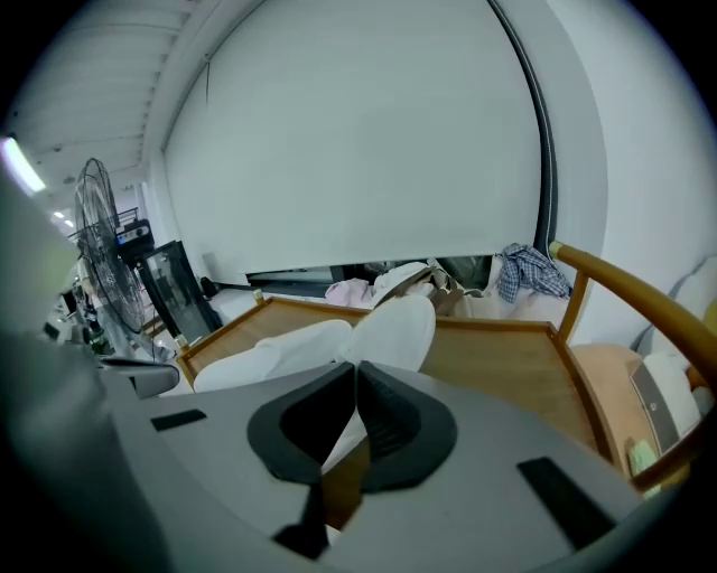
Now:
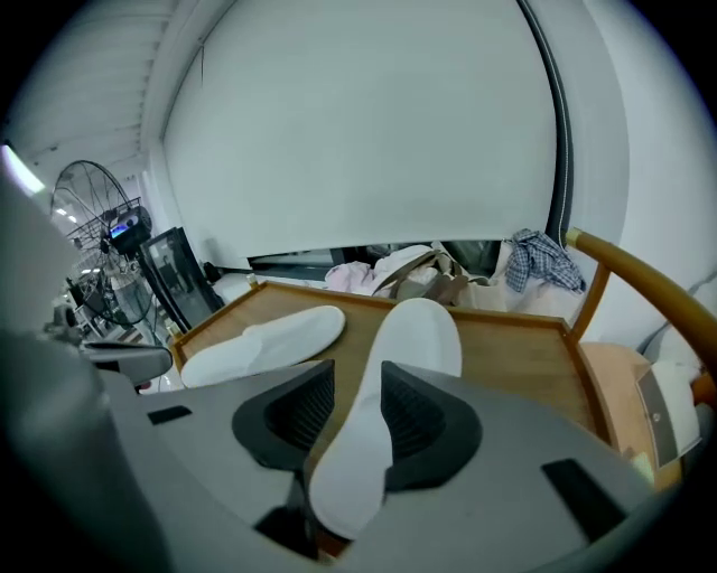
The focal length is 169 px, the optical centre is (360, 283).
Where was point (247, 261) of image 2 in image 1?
[245, 277]
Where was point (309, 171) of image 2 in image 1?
[311, 192]
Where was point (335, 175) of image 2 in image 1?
[336, 196]
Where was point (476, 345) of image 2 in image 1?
[472, 349]
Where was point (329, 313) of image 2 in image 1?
[339, 327]
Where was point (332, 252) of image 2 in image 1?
[331, 269]
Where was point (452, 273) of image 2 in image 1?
[447, 287]
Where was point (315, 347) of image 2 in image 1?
[328, 357]
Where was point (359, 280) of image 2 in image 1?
[358, 296]
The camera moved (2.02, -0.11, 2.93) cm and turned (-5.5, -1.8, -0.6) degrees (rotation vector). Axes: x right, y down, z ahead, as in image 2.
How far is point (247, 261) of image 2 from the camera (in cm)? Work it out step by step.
In image 1: (245, 277)
Lens distortion: too large to triangulate
Estimated depth ≈ 119.3 cm
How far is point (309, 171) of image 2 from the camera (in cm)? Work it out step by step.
In image 1: (311, 192)
Lens distortion: too large to triangulate
Estimated depth ≈ 59.8 cm
